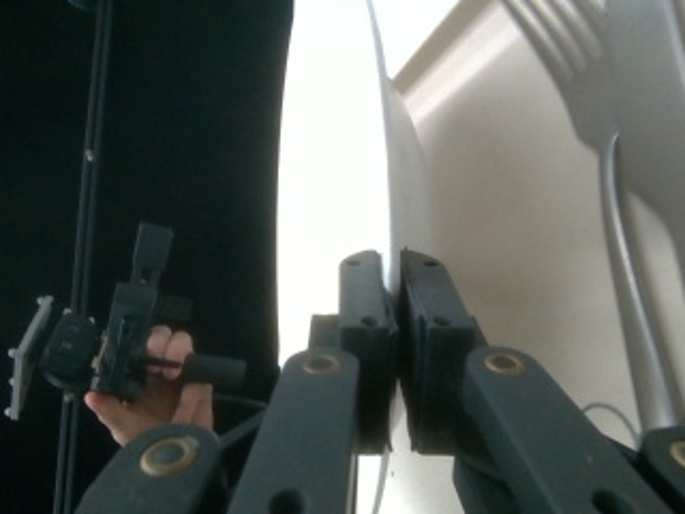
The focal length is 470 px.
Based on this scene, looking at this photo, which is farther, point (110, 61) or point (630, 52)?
point (110, 61)

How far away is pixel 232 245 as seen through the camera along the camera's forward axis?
1.114 metres

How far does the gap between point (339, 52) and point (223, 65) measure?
4.000 ft

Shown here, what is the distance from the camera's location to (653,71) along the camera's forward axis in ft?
0.431

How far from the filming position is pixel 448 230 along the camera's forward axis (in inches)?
9.05

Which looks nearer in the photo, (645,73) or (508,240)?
(645,73)

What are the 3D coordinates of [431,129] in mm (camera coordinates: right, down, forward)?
(48, -68, 249)

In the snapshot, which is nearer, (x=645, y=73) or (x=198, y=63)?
(x=645, y=73)

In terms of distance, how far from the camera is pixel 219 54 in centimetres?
131.0

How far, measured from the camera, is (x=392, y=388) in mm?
81

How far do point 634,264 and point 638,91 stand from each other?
0.051 meters

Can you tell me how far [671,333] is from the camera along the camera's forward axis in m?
0.126

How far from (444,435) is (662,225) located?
0.095 m

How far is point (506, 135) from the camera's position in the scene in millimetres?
189

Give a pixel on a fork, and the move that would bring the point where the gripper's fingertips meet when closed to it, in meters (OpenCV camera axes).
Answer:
(579,97), offset (0.070, -0.060, 0.044)

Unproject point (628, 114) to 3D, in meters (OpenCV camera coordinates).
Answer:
(0.086, -0.043, 0.139)

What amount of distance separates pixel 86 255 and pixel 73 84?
0.491 metres

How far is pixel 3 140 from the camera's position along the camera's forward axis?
1099 mm

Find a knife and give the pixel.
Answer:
[668,138]
